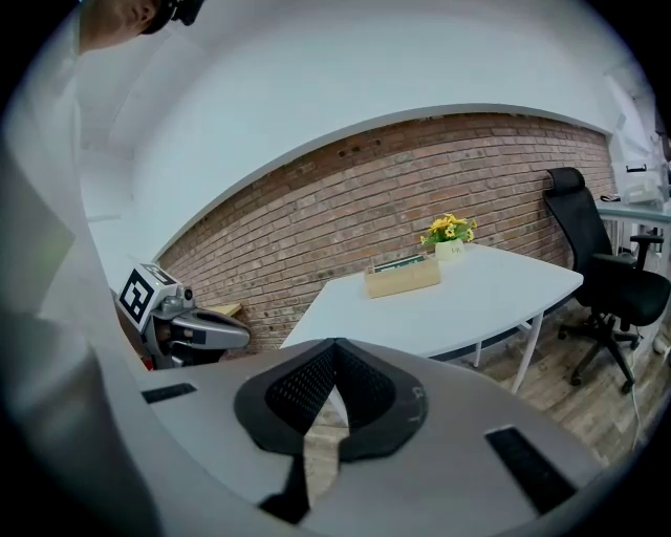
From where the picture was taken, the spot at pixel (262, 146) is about 642 mm away.
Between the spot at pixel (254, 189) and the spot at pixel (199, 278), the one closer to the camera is the spot at pixel (254, 189).
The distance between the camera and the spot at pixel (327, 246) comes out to 848 mm.
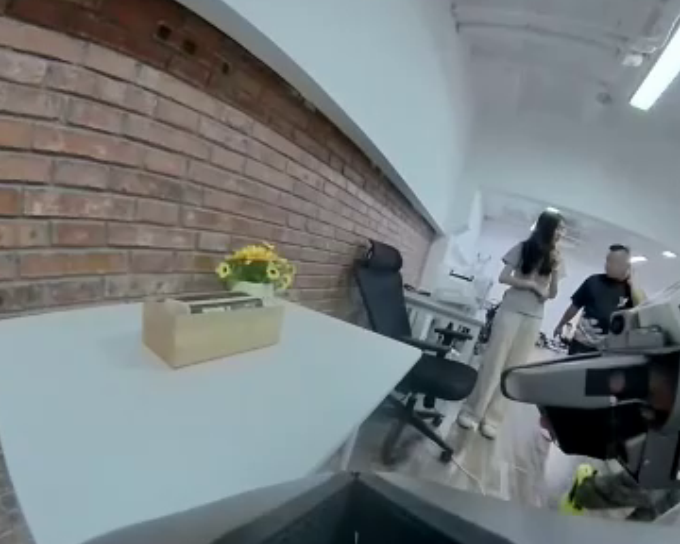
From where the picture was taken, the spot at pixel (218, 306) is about 446 mm away.
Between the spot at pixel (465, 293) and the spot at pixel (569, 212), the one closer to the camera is the spot at pixel (465, 293).
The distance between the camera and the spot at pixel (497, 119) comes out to 2896 mm.
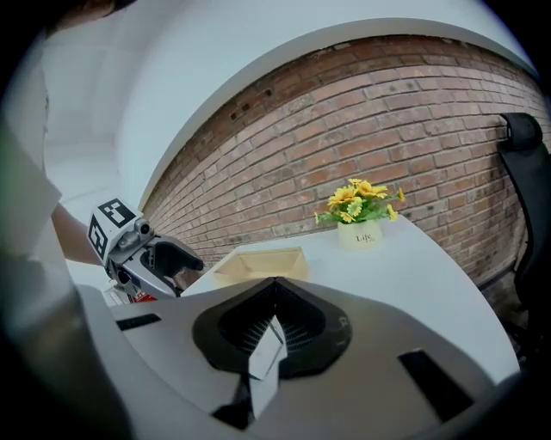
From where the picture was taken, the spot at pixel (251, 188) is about 588 mm away.
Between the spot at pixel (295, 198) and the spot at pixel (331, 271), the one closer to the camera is the spot at pixel (331, 271).
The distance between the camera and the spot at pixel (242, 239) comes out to 721 mm.
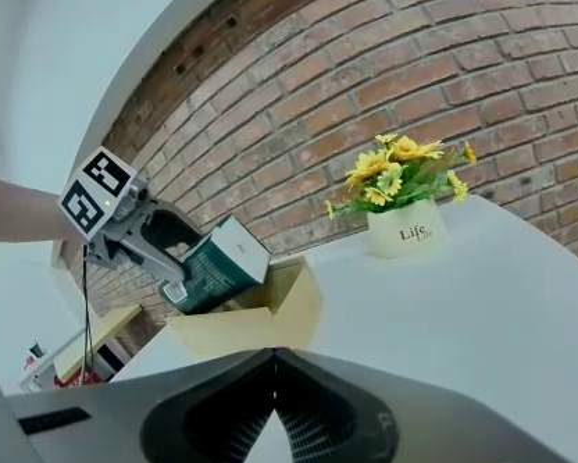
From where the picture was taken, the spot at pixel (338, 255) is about 442 mm away.
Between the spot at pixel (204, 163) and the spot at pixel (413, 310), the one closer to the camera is the spot at pixel (413, 310).
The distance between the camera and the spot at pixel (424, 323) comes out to 184 mm.
